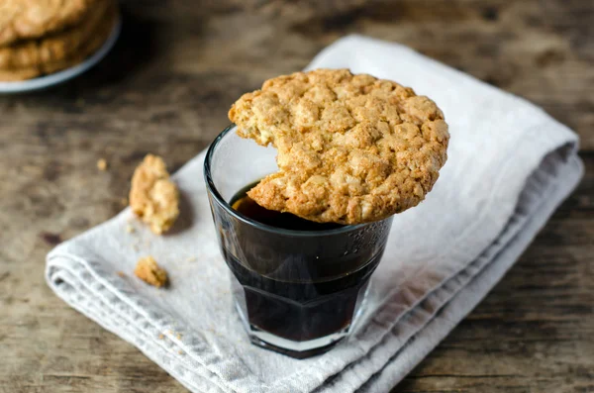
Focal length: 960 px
Question: I want to know how far the cookie @ 344,145 is from the cookie crumb @ 154,195. Round it. Reply in plain English.
Answer: approx 14 centimetres

Question: Distance of the glass @ 287,261 from camera < 70 centimetres?
Answer: Yep.

Question: What depth does the camera see the glass rim @ 247,220 at? Round it. Reply in plain English.
Answer: It's roughly 36 centimetres from the lens.

